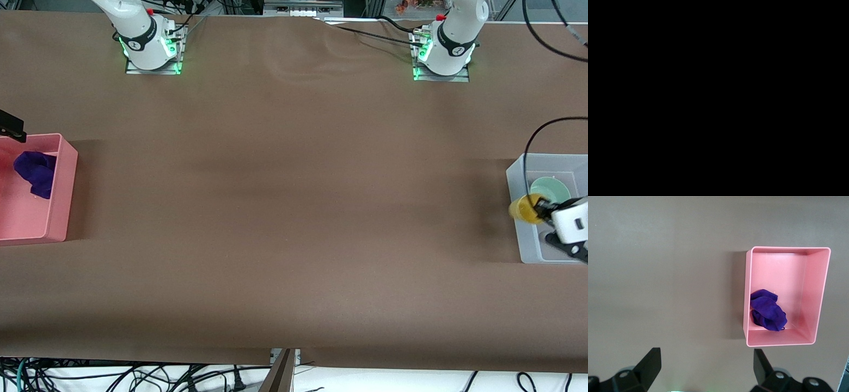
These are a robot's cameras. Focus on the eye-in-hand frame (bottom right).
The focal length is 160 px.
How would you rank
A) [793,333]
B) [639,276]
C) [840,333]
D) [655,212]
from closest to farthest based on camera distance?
[655,212]
[639,276]
[793,333]
[840,333]

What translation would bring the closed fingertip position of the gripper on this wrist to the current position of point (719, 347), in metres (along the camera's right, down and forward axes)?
(0.013, 0.150, 0.465)

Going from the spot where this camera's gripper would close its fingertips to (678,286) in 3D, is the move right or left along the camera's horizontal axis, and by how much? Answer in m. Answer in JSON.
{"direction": "left", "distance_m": 0.134}

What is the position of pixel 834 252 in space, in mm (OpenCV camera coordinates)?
(416, -151, 564)

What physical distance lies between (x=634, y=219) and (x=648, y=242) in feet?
0.266

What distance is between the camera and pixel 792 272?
0.571m

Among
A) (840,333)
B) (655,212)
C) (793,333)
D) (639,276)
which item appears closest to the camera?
(655,212)

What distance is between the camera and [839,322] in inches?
24.99

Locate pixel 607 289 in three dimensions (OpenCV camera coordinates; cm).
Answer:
(-39.2, -1.7, 54.4)

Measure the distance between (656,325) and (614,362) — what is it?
0.774 feet

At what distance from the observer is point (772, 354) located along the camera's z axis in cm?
65.3

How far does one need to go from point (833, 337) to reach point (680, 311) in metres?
0.635

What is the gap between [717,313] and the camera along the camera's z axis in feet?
1.941

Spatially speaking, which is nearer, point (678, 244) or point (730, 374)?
point (678, 244)

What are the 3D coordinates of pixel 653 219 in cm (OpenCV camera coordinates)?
(-21.1, -23.9, 50.1)

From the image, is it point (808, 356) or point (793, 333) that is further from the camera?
point (808, 356)

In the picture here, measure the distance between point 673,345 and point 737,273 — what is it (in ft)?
1.219

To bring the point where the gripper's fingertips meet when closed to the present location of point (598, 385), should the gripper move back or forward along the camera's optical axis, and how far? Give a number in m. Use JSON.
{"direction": "back", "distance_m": 0.062}

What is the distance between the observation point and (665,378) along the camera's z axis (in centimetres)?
64.8

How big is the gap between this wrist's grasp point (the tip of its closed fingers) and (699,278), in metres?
0.413

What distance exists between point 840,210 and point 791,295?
1.068 ft

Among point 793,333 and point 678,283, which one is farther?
point 793,333

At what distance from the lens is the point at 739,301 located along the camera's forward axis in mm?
587

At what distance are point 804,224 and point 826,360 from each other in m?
0.572

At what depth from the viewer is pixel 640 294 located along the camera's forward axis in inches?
21.89

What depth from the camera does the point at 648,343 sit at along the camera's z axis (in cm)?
60.4

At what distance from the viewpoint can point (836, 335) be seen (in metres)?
0.649
